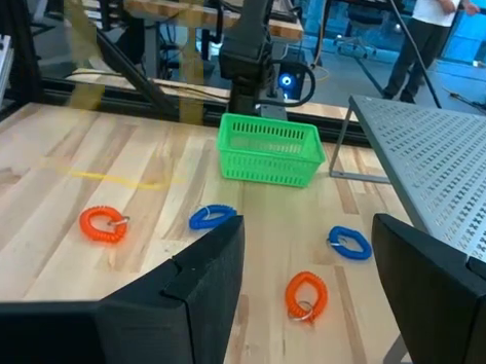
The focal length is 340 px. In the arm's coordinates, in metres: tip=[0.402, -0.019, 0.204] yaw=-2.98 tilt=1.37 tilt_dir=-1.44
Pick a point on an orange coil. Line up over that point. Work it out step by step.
Orange coil: pixel (302, 314)
Spot straight below the gripper: below the picture
Error right in the picture ≈ 0.038 m
Error up in the picture ≈ 0.120 m
Picture right, in the arm's axes = (cos(yaw), sin(yaw)) = (cos(-2.98), sin(-2.98)) = (-0.987, -0.161)
Picture up, in the arm's axes = (-sin(yaw), cos(yaw)) = (0.161, -0.987)
Move = error right × picture right + error up × picture up = 0.038 × (-0.987, -0.161) + 0.120 × (0.161, -0.987) = (-0.018, -0.125) m
New position = tip + move = (0.402, -0.019) + (-0.018, -0.125) = (0.384, -0.144) m
Distance to move = √((-0.018)² + (-0.125)²) = 0.126 m
Already lined up (within 0.02 m)? 0.126 ≥ 0.02, so no
